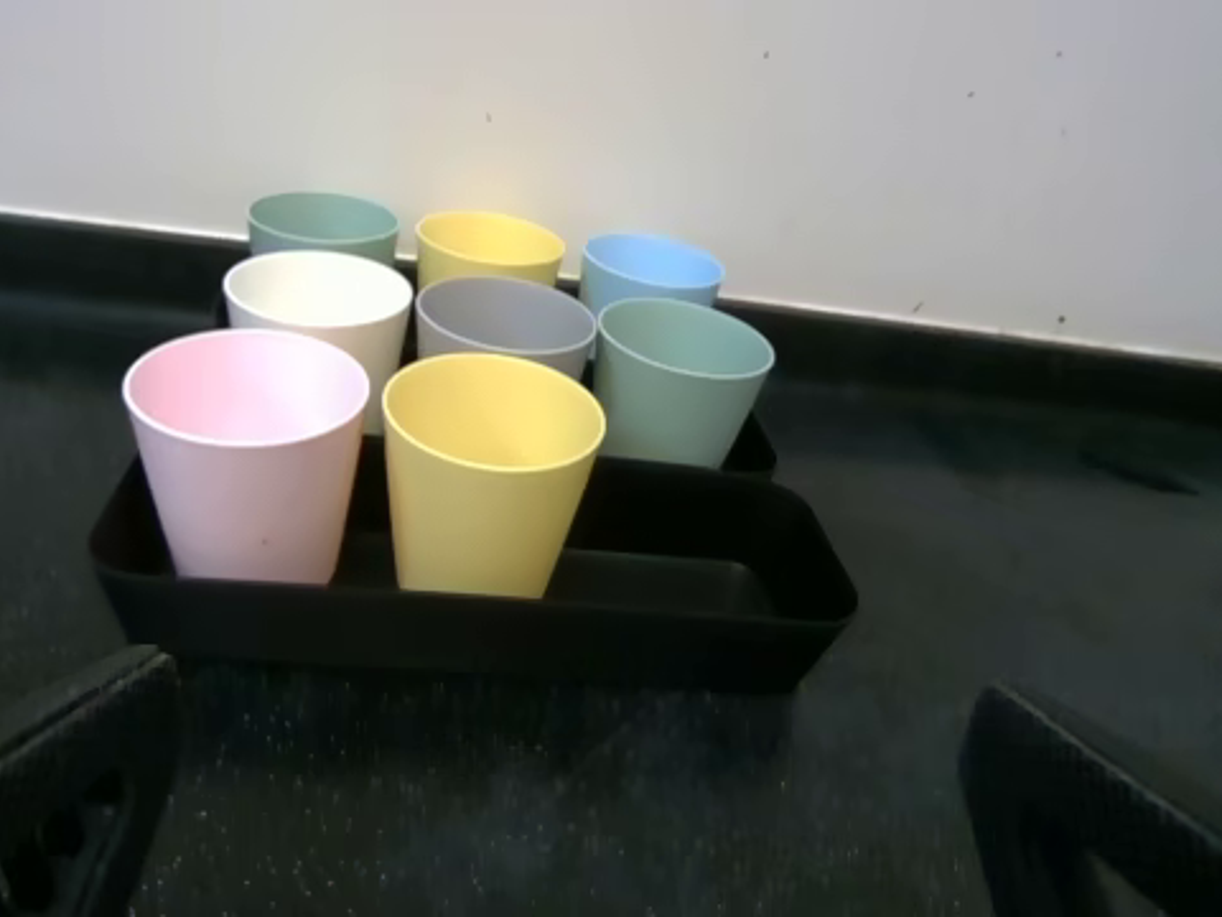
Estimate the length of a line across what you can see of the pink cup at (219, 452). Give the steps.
Actual size ≈ 6.3 cm
Edge pixels: (140, 449), (354, 459)
Size in the image = √((354 − 140)² + (459 − 449)²) = 214 px
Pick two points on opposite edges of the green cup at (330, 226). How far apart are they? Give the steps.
Actual size ≈ 7.4 cm
Edge pixels: (247, 219), (397, 233)
Size in the image = √((397 − 247)² + (233 − 219)²) = 151 px
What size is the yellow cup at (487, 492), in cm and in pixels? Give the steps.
Actual size ≈ 8.4 cm
Edge pixels: (481, 591), (497, 355)
Size in the image = √((497 − 481)² + (591 − 355)²) = 237 px
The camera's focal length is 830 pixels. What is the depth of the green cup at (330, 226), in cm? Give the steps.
Depth = focal length × actual size ÷ size in the image = 830 × 7.4 ÷ 151 = 40.7 cm
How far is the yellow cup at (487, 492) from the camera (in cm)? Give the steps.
Depth = focal length × actual size ÷ size in the image = 830 × 8.4 ÷ 237 = 29.4 cm
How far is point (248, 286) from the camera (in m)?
0.345
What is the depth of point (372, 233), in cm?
42.9
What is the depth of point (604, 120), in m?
0.446
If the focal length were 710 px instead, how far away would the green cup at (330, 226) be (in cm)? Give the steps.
Depth = focal length × actual size ÷ size in the image = 710 × 7.4 ÷ 151 = 34.8 cm
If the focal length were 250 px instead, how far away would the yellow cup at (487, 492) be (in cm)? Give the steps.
Depth = focal length × actual size ÷ size in the image = 250 × 8.4 ÷ 237 = 8.9 cm
